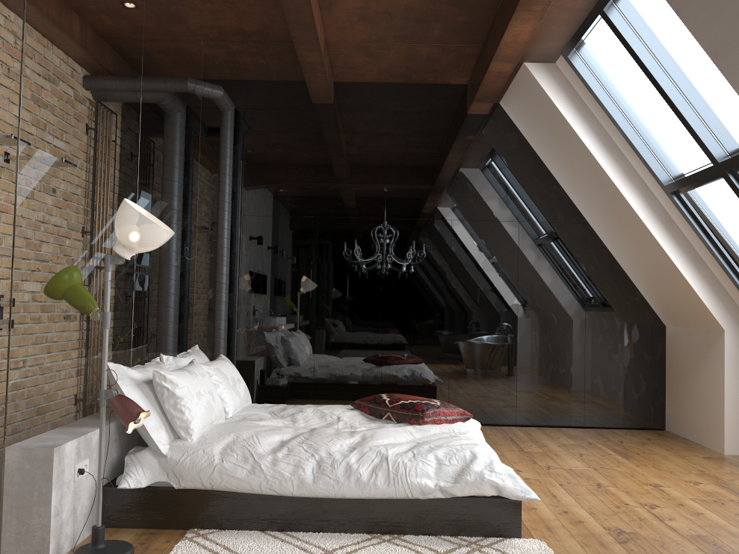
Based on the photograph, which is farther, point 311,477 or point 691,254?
point 691,254

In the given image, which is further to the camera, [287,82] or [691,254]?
[287,82]

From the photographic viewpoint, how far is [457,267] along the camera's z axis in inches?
257

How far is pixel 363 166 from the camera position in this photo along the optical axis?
658cm

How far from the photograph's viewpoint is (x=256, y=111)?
661 cm

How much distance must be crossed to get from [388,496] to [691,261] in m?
3.54

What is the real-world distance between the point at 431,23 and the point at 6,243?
3.55 m

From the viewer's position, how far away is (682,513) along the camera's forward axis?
12.3 ft

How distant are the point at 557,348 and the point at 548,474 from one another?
2119 mm

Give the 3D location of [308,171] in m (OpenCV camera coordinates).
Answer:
(-0.60, -1.05, 6.58)

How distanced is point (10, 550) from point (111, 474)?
68 cm

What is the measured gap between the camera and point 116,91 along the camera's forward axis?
12.8ft

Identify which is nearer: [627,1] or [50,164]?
[50,164]

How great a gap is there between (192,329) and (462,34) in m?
3.31

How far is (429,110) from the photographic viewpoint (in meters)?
6.60

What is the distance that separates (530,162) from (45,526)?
5.27 m

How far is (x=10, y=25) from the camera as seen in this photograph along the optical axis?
182 inches

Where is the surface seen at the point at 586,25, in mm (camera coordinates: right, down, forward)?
(1538, -1778, 4694)

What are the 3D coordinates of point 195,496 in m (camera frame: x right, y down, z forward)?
(-0.86, 1.08, 3.27)

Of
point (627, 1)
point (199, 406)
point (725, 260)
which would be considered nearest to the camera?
point (199, 406)

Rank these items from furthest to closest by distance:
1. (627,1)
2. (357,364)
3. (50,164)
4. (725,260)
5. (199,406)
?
(357,364) > (725,260) > (627,1) > (199,406) > (50,164)

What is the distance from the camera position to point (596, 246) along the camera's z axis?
6516 mm

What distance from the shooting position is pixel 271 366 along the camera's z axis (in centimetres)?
650
